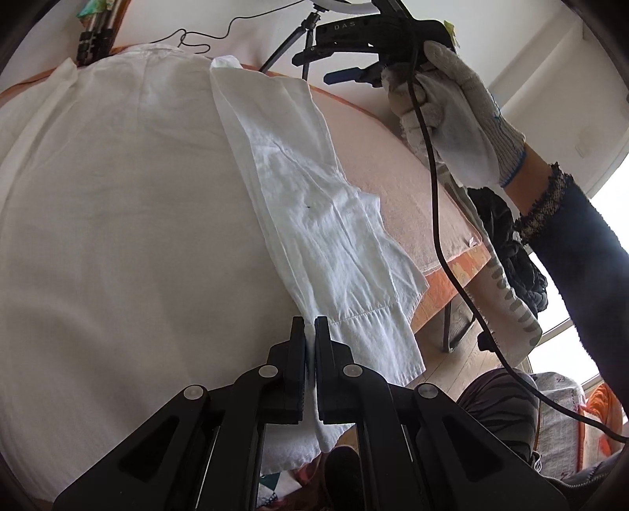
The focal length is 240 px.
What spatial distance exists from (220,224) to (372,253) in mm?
116

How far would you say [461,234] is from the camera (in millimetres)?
445

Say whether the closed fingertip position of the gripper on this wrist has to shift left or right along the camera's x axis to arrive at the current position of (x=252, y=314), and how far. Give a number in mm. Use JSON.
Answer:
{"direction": "left", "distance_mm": 31}

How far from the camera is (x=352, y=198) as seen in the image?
0.208m

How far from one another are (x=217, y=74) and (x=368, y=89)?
0.643 meters

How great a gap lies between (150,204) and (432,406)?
0.572ft

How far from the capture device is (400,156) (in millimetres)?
526

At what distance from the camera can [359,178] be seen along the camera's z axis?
29.9 centimetres

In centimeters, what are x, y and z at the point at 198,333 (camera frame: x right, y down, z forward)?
(-5.4, 3.6, 10.3)

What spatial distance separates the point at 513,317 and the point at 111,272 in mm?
872

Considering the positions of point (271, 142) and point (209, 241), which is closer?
point (209, 241)

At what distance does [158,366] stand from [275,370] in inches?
2.17

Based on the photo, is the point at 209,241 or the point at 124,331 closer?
the point at 124,331

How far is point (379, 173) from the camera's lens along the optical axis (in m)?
0.358

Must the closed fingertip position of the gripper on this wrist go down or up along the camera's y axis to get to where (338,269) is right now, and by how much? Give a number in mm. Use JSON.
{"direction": "up", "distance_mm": 28}

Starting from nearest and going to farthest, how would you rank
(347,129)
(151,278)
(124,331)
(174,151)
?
(124,331) → (151,278) → (174,151) → (347,129)

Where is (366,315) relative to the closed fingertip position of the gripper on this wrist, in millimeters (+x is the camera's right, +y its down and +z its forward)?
(37, 2, 22)

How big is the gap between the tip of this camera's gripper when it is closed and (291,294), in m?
0.020

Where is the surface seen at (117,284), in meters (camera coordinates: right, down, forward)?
(-0.097, 0.012, 0.092)

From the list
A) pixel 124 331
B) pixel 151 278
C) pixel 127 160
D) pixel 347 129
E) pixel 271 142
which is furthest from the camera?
pixel 347 129

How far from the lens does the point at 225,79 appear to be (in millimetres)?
223

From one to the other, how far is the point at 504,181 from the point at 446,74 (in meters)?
0.112

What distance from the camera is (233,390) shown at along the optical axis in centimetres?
6.5

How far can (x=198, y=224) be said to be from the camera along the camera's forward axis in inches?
5.43

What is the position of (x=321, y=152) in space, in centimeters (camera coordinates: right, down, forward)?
(1.1, -10.8, 22.6)

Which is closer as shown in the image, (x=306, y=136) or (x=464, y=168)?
(x=464, y=168)

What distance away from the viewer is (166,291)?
0.106 meters
